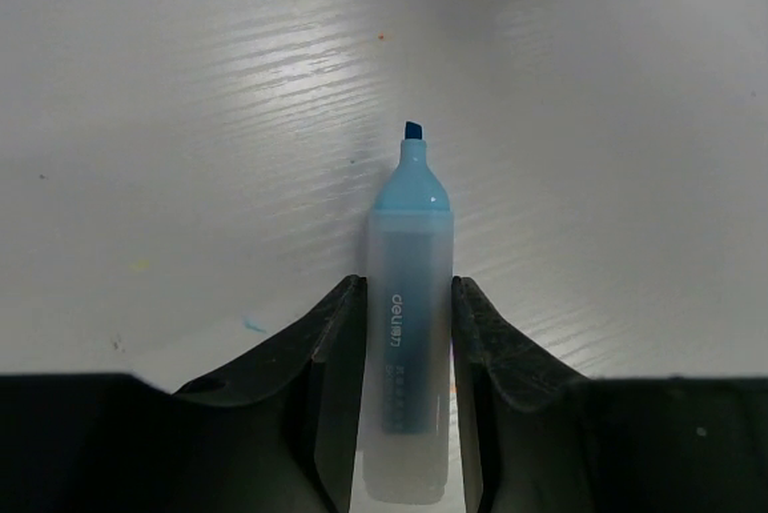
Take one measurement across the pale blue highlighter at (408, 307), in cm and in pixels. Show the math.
Real span ≈ 9.6 cm
Edges: (403, 469), (414, 122)
Apparent span = √((414 - 403)² + (469 - 122)²) = 347 px
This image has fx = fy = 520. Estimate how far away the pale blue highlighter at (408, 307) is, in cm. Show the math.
Depth = focal length × real span / apparent span = 520 × 9.6 / 347 = 14.4 cm
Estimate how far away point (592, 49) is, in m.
0.19
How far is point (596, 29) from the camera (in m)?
0.20
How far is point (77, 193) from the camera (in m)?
0.14
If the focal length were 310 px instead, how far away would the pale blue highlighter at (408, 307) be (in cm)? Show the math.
Depth = focal length × real span / apparent span = 310 × 9.6 / 347 = 8.6 cm
